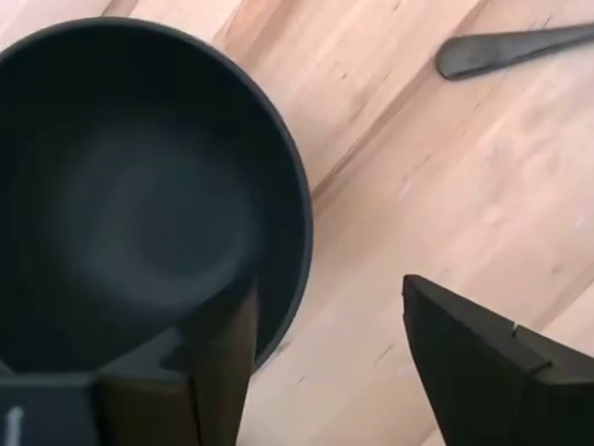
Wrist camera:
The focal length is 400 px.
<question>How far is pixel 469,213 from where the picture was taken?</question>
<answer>20.3 centimeters from the camera.</answer>
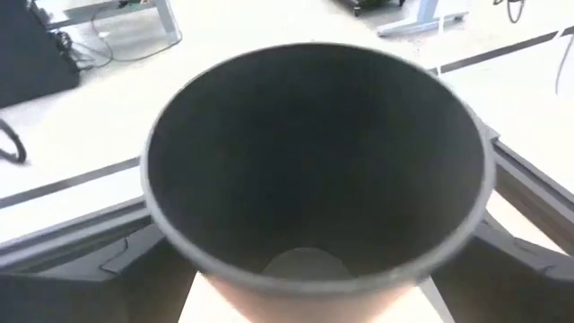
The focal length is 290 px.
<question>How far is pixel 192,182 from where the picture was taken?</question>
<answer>9.3 centimeters from the camera.</answer>
